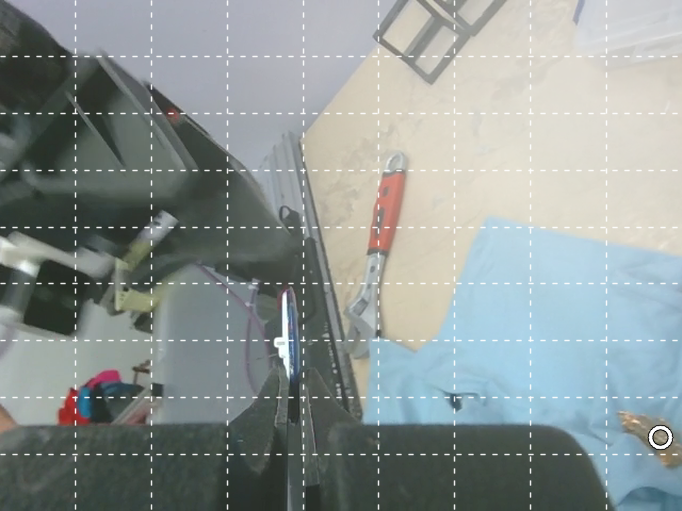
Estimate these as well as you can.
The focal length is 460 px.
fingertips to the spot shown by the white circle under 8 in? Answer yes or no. no
